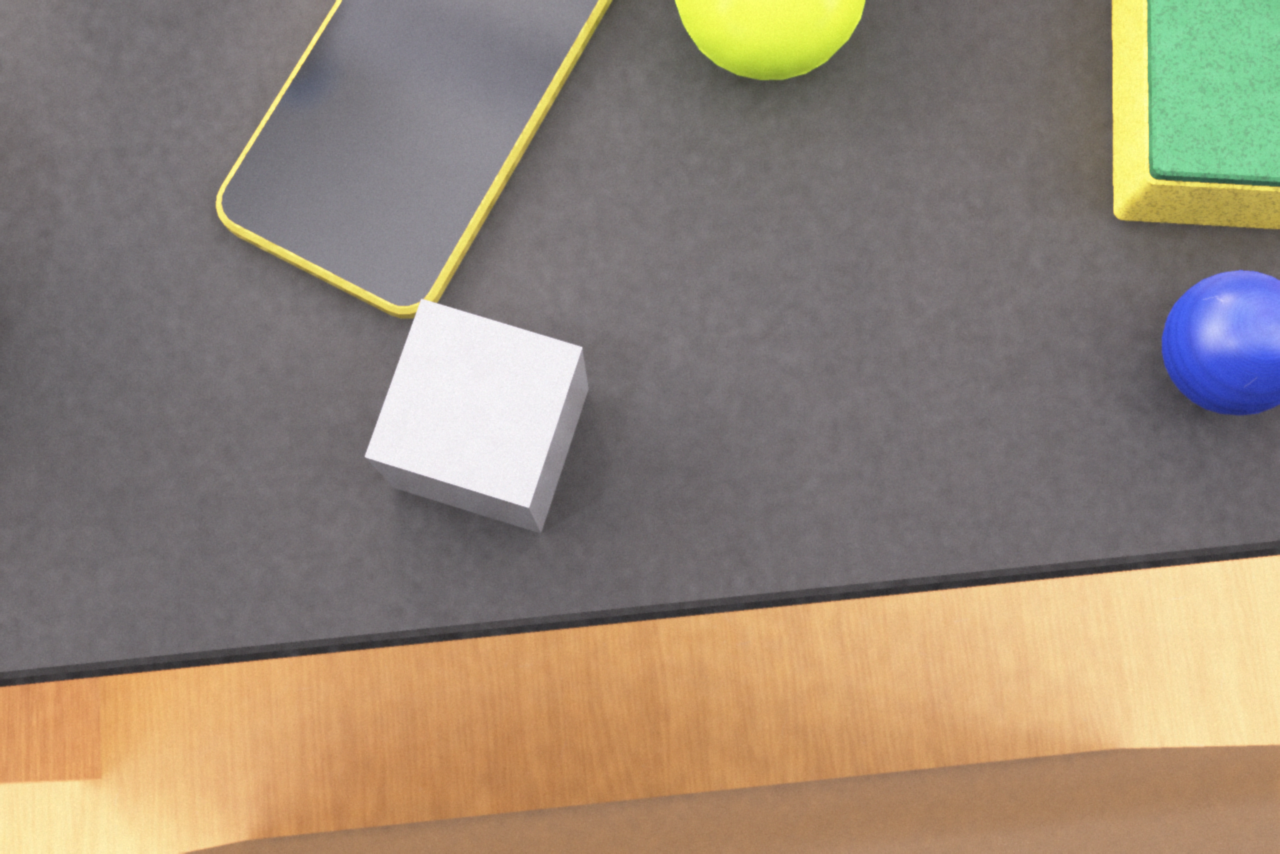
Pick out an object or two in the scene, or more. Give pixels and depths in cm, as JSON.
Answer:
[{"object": "ball", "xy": [1227, 343], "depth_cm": 42.1}]

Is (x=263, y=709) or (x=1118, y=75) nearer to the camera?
(x=1118, y=75)

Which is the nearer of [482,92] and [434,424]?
[434,424]

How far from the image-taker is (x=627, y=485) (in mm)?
453

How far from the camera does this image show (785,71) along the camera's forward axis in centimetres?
45.5

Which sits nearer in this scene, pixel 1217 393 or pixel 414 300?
pixel 1217 393

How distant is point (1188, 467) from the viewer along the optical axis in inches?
17.86

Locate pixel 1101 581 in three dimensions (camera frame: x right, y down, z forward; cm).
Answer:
(42.8, 14.3, 137.5)

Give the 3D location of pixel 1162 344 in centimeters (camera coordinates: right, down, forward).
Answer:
(15.7, -2.5, 44.6)

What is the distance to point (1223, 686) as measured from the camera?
4.440 ft

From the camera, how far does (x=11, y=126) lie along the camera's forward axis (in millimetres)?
480

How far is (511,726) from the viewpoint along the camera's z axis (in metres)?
1.348

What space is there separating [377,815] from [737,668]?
350 millimetres

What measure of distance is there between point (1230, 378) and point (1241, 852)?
0.147 metres

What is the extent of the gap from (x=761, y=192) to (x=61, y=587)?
24.8 centimetres

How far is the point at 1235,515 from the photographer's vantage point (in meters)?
0.450

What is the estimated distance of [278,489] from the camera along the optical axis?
0.453 metres

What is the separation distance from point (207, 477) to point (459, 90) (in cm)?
14.5
